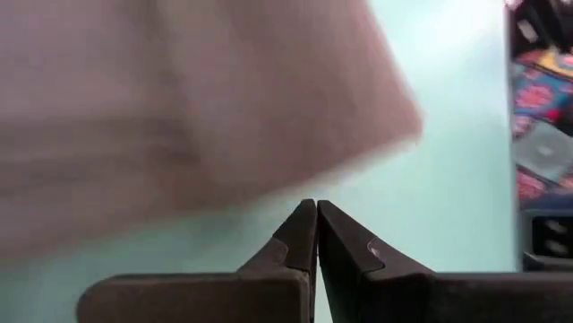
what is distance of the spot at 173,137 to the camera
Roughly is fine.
12 cm
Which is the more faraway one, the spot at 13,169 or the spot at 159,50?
The spot at 159,50
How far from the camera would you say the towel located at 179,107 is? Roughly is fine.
13 cm
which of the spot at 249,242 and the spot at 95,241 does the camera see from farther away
The spot at 249,242
